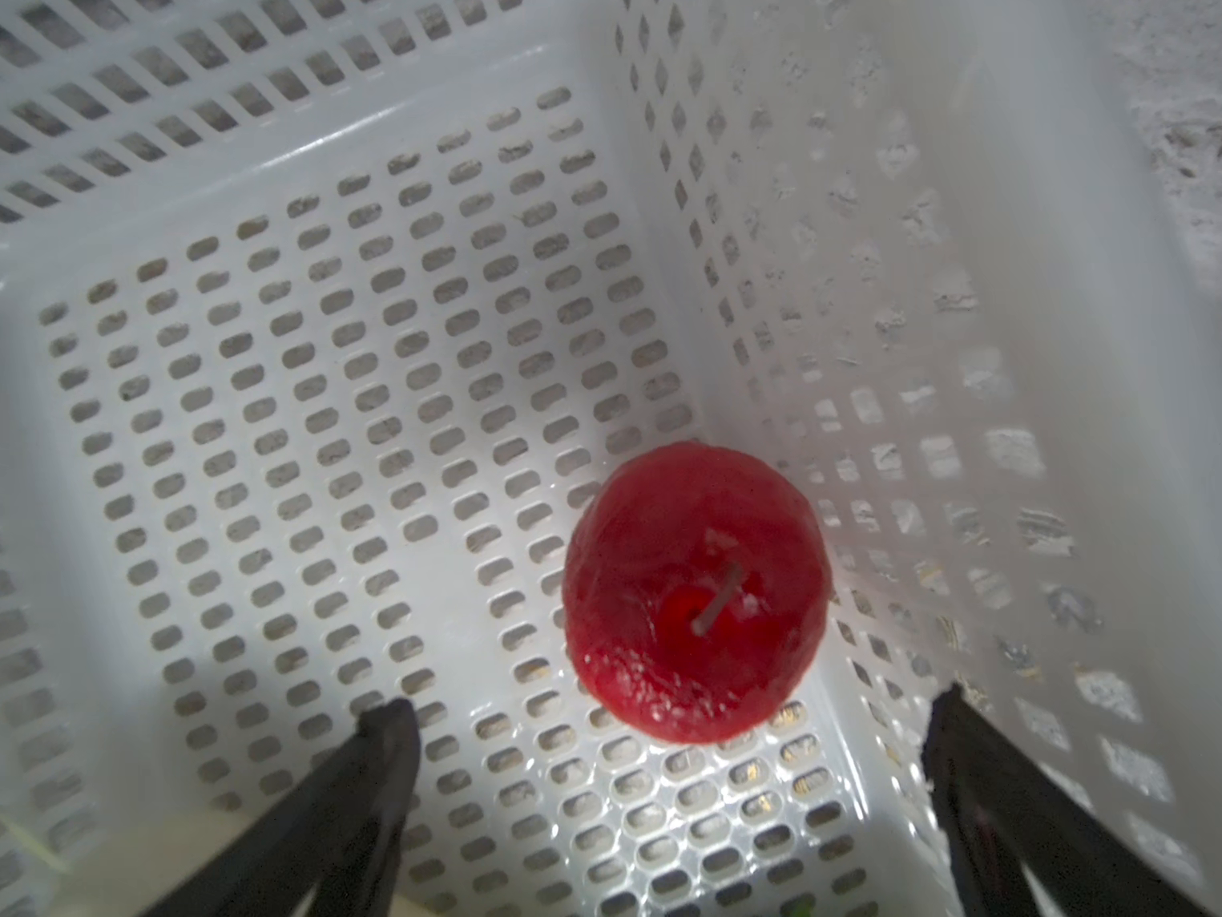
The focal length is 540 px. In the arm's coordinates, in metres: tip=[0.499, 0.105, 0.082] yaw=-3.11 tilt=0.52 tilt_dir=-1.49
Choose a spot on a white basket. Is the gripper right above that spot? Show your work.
White basket: at (891, 288)
Where the gripper would land: (671, 694)
Gap right in the picture ≈ 0.035 m
Gap up in the picture ≈ 0.069 m
Picture right, in the arm's axes = (cos(yaw), sin(yaw)) = (cos(-3.11), sin(-3.11)) = (-1.000, -0.032)
Picture up, in the arm's axes = (-sin(yaw), cos(yaw)) = (0.032, -1.000)
Move = gap right × picture right + gap up × picture up = 0.035 × (-1.000, -0.032) + 0.069 × (0.032, -1.000) = (-0.033, -0.070) m
New position = tip + move = (0.499, 0.105) + (-0.033, -0.070) = (0.466, 0.035) m
Length of the move = √((-0.033)² + (-0.070)²) = 0.077 m
Lined up (within 0.02 m)? 0.077 ≥ 0.02, so no
